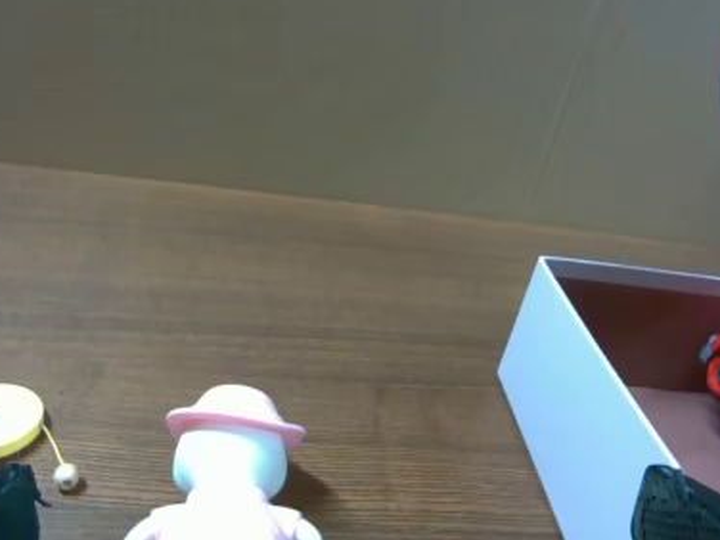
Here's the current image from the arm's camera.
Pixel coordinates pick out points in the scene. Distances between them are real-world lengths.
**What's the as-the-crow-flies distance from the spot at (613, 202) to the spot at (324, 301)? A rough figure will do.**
Roughly 36 cm.

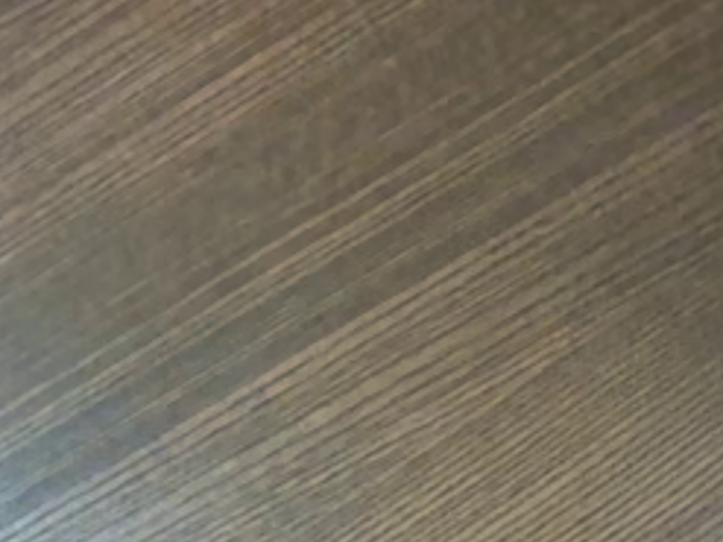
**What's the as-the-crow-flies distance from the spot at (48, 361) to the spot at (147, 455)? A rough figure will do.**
Roughly 4 cm.

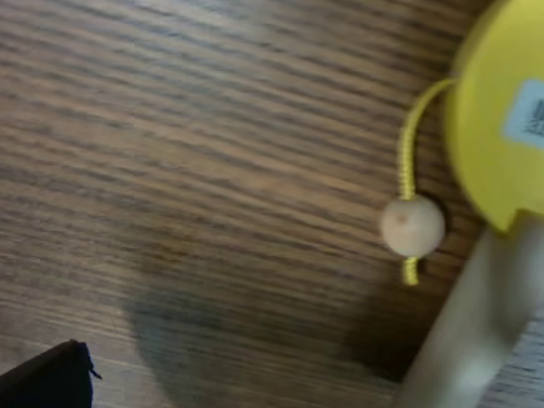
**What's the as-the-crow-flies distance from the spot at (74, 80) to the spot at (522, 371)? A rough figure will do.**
Roughly 11 cm.

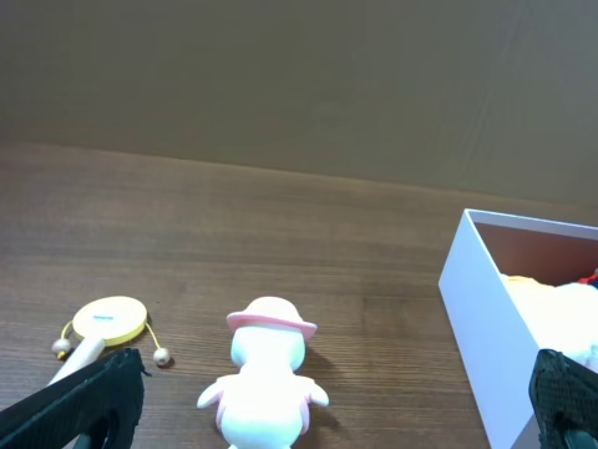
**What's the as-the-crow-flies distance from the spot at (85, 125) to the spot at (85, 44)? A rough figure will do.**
Roughly 11 cm.

